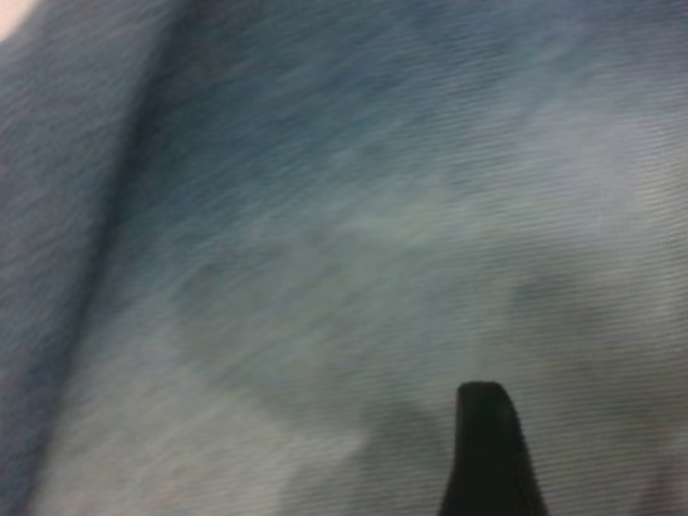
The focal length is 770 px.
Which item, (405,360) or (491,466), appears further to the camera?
(405,360)

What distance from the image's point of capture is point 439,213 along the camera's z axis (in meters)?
0.144

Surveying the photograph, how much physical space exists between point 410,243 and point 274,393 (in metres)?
0.037

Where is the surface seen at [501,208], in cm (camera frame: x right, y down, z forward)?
(2.9, -0.9, 14.2)

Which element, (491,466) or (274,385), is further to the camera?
(274,385)

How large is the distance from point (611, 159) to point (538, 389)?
4.4cm

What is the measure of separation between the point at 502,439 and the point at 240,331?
58mm

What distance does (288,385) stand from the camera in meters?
0.141

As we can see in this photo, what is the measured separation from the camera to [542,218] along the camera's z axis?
140mm

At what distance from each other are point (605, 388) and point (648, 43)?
0.065m

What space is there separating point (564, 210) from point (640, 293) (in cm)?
2.0

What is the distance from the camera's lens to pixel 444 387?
136mm

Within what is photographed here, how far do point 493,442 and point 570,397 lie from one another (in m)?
0.034

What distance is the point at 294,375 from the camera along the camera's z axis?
0.463 feet

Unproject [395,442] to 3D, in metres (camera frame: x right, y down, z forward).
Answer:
(0.009, 0.032, 0.135)

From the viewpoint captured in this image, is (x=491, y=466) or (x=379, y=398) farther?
(x=379, y=398)

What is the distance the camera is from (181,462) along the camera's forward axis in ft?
0.457

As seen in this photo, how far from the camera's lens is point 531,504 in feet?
0.294

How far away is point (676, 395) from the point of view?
130mm

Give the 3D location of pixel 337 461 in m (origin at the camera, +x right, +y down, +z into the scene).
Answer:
(-0.001, 0.036, 0.136)

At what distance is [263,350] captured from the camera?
14.3 cm
